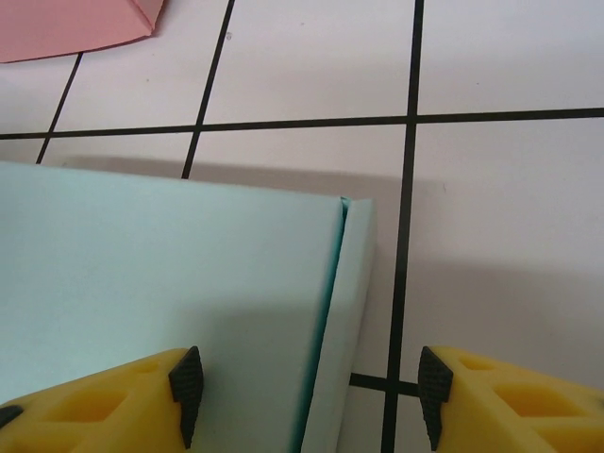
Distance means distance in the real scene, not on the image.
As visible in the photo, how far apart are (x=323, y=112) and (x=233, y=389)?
0.386 feet

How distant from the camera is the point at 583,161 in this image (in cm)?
12.5

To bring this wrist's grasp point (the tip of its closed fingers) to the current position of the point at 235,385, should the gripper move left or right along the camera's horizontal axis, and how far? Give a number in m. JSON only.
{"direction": "left", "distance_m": 0.018}

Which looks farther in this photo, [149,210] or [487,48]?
[487,48]

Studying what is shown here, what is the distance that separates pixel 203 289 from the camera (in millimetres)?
102

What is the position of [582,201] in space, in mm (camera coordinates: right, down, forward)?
(92, -10, 121)

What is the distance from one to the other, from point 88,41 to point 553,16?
9.31 inches

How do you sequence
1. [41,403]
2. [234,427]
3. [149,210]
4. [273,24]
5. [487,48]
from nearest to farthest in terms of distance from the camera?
[41,403]
[234,427]
[149,210]
[487,48]
[273,24]

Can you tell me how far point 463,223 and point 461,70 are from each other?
66mm

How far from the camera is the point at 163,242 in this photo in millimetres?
109

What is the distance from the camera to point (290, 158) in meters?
0.160

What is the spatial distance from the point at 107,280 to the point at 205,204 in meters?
0.037

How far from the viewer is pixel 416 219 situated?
13.6 centimetres

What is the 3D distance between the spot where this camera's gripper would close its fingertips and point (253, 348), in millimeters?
15

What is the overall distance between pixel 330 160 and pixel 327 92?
0.034m

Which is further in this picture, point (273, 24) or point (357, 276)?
point (273, 24)

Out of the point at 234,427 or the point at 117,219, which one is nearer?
the point at 234,427

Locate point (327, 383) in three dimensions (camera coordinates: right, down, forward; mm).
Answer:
(6, 37, 89)

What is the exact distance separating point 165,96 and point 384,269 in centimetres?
14.5

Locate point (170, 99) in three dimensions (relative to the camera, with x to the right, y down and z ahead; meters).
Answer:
(-0.068, -0.068, 0.192)

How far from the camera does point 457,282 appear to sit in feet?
0.409

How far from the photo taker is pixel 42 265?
0.119 meters

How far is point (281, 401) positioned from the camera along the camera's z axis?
88mm

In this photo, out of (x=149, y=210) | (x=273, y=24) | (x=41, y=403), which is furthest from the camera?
(x=273, y=24)

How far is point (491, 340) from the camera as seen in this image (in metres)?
0.116

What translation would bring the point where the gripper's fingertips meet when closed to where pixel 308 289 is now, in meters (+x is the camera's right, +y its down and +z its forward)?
(0.000, -0.019, 0.002)

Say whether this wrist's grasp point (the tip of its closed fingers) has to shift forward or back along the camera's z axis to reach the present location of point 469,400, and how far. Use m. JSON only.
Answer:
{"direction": "back", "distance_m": 0.026}
